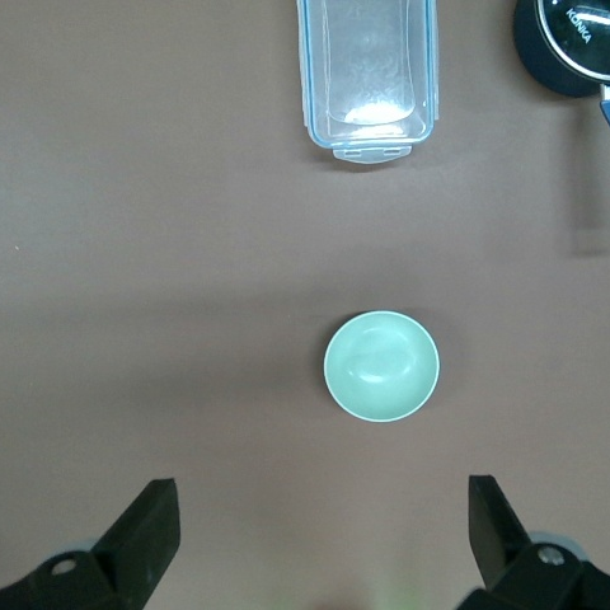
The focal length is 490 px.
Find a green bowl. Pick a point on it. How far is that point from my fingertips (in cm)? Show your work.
Where the fingertips would meet: at (324, 486), depth ≈ 16.4 cm
Green bowl: at (383, 365), depth ≈ 61.9 cm
Ahead = object depth − fingertip depth = 61.9 − 16.4 = 45.5 cm
Right of the fingertips ≈ 4.4 cm
Down from the fingertips ≈ 1.4 cm
Distance = √(ahead² + right² + down²) = √(45.5² + 4.4² + 1.4²) = 45.7 cm
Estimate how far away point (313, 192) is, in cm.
58.9
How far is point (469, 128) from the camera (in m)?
0.578
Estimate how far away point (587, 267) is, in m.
0.609
